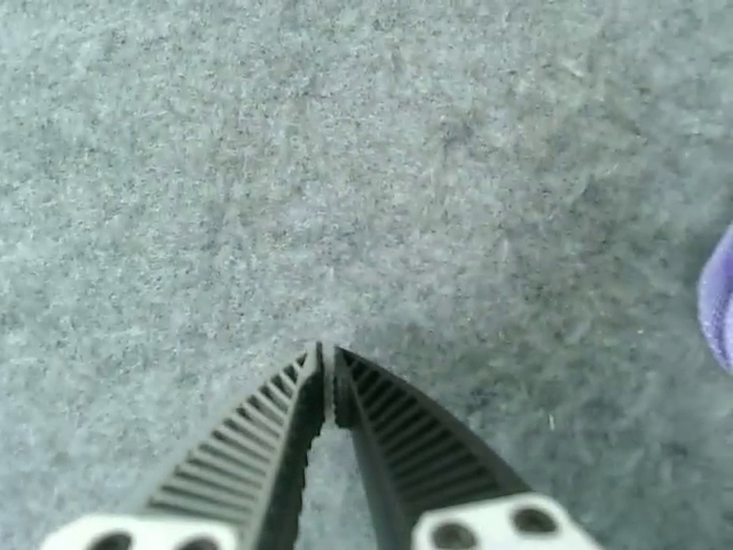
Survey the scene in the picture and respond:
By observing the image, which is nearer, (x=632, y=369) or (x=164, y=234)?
(x=632, y=369)

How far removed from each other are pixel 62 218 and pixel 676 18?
0.699 feet

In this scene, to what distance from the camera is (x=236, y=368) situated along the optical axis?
153 mm

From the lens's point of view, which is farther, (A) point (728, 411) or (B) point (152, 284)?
(B) point (152, 284)

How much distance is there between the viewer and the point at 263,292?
0.16 m

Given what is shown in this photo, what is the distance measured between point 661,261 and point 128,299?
0.16 m

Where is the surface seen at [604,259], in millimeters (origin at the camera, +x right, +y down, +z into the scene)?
(70, -4, 152)

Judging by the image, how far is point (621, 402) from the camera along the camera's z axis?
5.58 inches

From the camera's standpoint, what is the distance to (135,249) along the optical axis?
0.17 metres

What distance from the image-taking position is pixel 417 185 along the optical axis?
6.41 inches

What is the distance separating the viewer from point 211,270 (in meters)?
0.16

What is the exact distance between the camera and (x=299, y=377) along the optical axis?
0.12 meters

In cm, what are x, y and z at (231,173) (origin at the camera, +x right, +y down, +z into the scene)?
(-4.3, -3.3, 16.9)

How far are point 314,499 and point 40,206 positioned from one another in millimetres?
129

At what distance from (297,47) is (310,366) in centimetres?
11.7

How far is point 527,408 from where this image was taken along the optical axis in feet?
0.47

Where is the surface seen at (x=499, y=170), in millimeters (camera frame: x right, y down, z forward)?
(43, -33, 162)

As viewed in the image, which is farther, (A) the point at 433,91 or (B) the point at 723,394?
(A) the point at 433,91

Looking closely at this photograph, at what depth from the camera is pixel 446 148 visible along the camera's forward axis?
16.5cm

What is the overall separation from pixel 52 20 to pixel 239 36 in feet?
0.24

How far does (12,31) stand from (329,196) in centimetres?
14.1
